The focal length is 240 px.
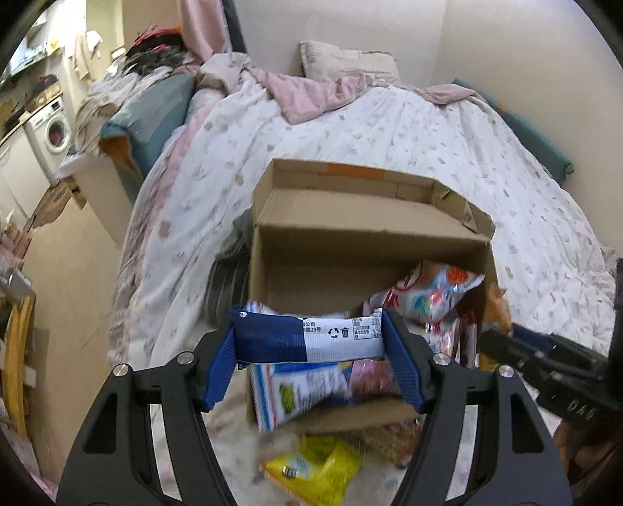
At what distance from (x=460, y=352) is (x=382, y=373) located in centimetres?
10.8

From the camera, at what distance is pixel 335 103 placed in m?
0.683

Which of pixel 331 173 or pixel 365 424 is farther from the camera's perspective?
pixel 331 173

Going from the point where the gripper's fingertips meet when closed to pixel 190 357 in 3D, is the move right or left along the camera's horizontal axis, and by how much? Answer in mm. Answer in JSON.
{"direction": "left", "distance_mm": 43}

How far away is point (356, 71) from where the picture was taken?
3.500 ft

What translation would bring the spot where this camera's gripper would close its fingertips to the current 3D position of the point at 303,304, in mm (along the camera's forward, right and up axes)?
(163, -12, -34)

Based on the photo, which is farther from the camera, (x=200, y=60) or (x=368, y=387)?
(x=200, y=60)

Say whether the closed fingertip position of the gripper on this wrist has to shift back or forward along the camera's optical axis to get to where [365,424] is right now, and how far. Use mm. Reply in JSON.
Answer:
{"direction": "forward", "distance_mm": 33}

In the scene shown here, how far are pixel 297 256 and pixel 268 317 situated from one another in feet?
0.599

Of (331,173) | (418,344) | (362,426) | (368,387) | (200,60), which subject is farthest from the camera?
(200,60)

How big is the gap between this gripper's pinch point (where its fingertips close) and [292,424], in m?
0.116

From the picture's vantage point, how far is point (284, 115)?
64.4cm

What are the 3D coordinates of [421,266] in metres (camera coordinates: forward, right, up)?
(0.291, 0.141, -0.022)

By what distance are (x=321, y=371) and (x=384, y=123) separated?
0.701 metres

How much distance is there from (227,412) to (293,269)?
0.654 ft

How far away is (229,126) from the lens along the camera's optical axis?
474mm

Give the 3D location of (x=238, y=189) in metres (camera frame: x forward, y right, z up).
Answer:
(0.439, -0.145, 0.116)

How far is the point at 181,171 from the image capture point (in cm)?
34.7

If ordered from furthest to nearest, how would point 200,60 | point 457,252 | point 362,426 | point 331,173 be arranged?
1. point 200,60
2. point 331,173
3. point 457,252
4. point 362,426

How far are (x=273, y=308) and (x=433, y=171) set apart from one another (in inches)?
19.72

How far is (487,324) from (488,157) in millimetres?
778

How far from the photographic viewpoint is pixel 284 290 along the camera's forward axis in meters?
0.298

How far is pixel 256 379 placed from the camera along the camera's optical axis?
16.6 centimetres

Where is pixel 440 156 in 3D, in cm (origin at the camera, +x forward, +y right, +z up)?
(56.9, 35.9, 26.1)

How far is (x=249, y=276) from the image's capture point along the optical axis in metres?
0.292

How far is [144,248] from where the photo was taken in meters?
0.300

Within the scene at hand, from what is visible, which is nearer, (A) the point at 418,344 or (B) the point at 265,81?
(A) the point at 418,344
